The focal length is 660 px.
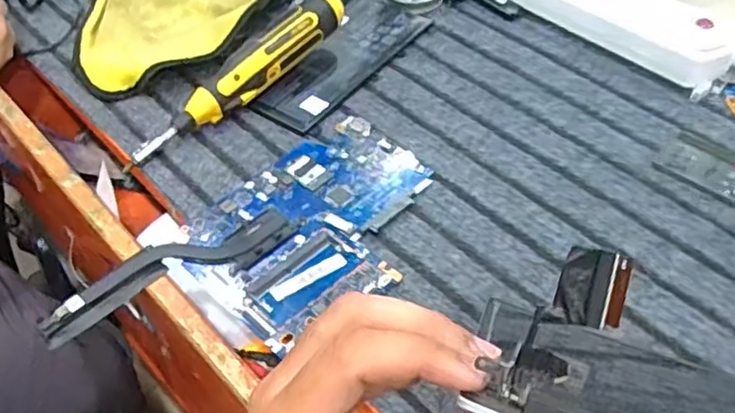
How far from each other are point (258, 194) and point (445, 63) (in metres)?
0.219

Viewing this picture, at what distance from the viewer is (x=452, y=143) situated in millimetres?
527

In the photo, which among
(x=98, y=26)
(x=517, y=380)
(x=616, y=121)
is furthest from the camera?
(x=98, y=26)

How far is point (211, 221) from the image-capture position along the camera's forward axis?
46.3 cm

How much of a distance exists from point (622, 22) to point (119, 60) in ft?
1.450

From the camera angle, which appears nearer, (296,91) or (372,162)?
(372,162)

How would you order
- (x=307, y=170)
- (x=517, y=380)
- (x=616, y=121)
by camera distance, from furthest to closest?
(x=616, y=121), (x=307, y=170), (x=517, y=380)

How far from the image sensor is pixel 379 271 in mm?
437

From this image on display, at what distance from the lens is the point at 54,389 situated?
0.566 meters

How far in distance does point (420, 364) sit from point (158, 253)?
0.905 feet

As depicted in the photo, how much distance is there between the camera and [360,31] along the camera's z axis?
2.038 ft

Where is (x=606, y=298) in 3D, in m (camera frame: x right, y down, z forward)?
(0.069, 0.028, 0.203)

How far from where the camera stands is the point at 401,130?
534 mm

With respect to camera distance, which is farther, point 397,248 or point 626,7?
point 626,7

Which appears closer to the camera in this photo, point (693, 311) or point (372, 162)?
point (693, 311)

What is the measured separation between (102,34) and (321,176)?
0.277 meters

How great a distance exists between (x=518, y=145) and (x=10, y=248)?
0.984 metres

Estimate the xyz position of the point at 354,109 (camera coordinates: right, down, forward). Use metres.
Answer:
(-0.014, -0.078, 0.550)

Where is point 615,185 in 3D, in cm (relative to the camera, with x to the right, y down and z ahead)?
(17.4, -1.3, 50.1)

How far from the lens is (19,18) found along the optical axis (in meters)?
0.634

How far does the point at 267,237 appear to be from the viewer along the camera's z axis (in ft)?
1.489

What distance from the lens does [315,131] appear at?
1.739 feet

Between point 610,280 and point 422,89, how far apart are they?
0.392 meters
